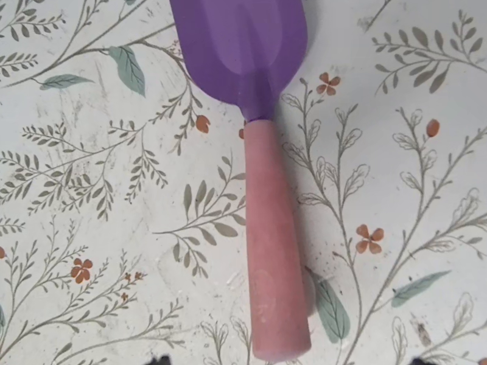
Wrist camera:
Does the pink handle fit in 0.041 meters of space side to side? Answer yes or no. Yes
